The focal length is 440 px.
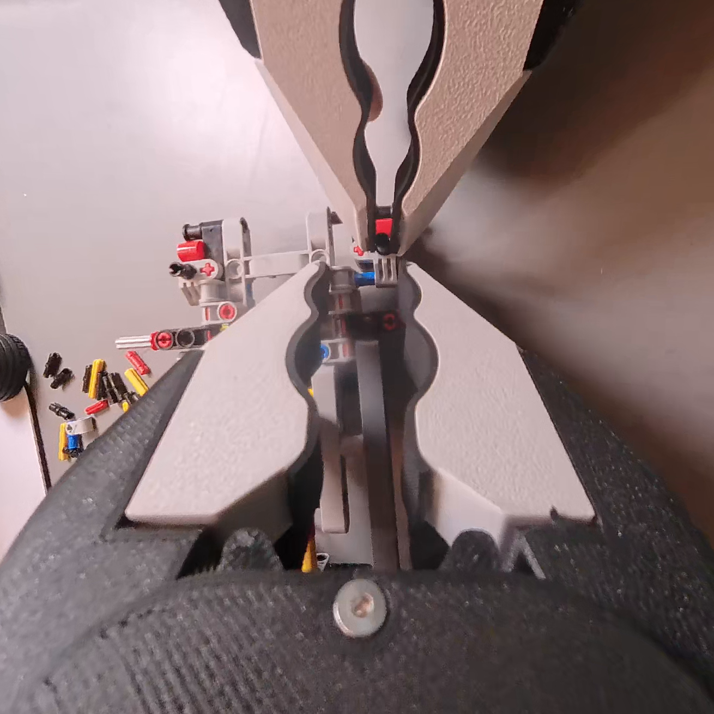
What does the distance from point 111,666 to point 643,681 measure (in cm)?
5.5

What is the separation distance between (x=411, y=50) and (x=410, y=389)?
0.424 feet

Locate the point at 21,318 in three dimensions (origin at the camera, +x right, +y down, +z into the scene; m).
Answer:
(-0.210, -0.027, 0.279)

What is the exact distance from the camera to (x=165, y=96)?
20.1 centimetres

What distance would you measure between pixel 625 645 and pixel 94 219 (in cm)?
27.6

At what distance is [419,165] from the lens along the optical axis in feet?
0.351

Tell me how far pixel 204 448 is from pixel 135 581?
21mm

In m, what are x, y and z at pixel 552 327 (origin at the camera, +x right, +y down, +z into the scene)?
(0.068, -0.011, 0.151)

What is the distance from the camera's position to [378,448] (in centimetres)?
15.0

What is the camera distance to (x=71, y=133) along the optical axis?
232mm

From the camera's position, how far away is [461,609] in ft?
0.177

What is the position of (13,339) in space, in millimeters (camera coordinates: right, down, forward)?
(-214, -14, 278)

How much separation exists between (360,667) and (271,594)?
1.3cm

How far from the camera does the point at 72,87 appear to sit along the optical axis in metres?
0.226

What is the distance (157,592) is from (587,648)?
0.049 metres

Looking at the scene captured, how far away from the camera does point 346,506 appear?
6.14 inches

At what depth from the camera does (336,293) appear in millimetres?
144

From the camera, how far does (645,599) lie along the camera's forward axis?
58 mm
